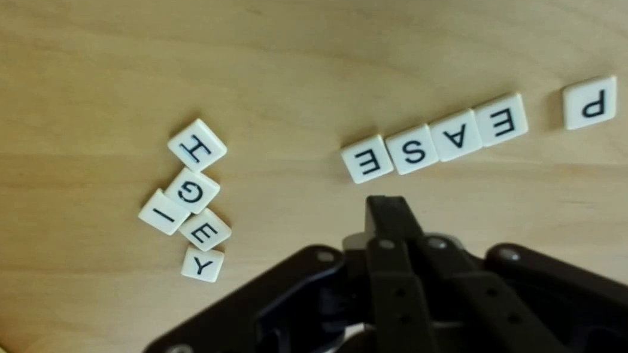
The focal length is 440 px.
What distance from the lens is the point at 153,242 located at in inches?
8.64

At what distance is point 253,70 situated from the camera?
0.571ft

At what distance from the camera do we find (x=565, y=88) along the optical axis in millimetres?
179

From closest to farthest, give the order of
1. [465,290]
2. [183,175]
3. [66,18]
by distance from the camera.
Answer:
[465,290] → [66,18] → [183,175]

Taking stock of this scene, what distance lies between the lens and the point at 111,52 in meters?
0.169

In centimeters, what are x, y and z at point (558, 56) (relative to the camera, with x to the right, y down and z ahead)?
(9.5, -4.7, 17.3)

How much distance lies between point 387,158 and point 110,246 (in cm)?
14.4

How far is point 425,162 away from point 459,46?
5.0cm

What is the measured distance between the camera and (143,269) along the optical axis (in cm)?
22.9

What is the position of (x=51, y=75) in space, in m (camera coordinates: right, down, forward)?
(-0.104, -0.040, 0.173)

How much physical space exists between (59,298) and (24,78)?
0.127 m

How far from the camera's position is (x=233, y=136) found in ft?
0.621

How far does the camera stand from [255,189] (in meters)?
0.204

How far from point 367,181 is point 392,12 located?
0.075 m

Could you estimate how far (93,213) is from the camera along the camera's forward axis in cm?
21.0

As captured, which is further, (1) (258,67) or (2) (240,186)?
(2) (240,186)

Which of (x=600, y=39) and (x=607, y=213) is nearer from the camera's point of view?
(x=600, y=39)
